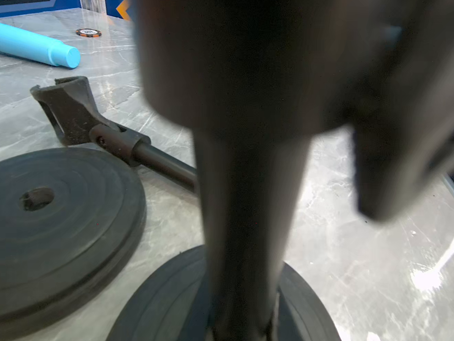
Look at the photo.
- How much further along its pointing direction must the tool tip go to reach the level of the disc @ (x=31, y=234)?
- 0.9 inches
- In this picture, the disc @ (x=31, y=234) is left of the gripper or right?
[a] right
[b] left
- b
